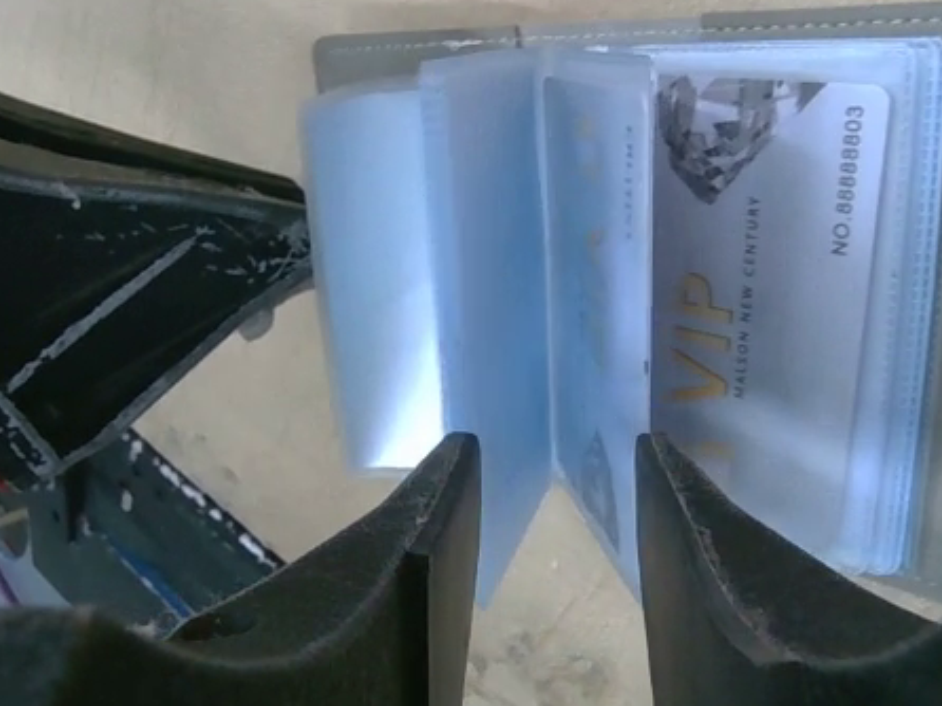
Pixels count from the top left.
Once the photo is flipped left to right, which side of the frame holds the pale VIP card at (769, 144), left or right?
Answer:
Left
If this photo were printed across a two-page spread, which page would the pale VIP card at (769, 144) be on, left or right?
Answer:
Right
